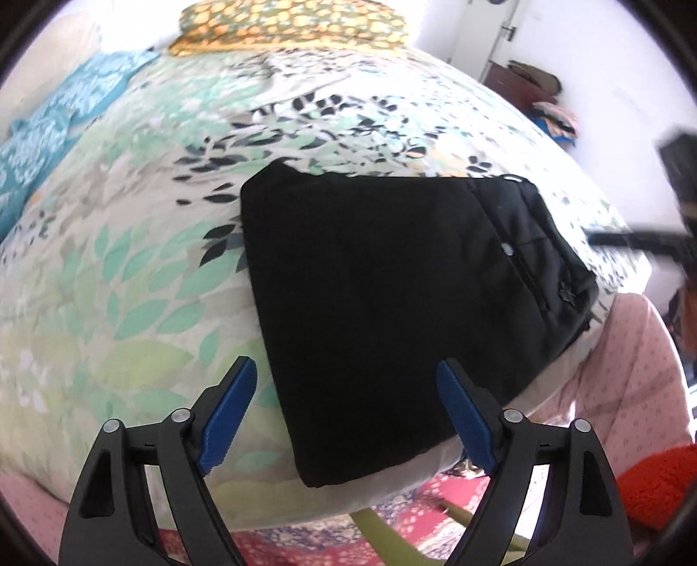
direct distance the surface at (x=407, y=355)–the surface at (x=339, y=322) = 52 millimeters.
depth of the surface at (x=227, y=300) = 195 millimeters.
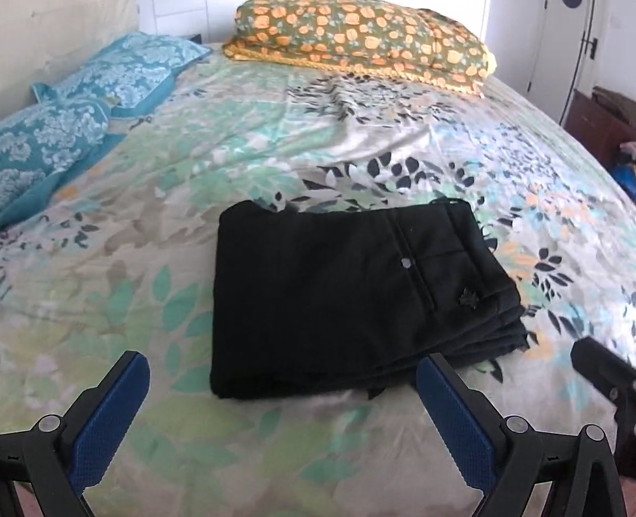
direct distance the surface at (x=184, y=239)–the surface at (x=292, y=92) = 631 millimeters.
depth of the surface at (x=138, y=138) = 597 millimeters.
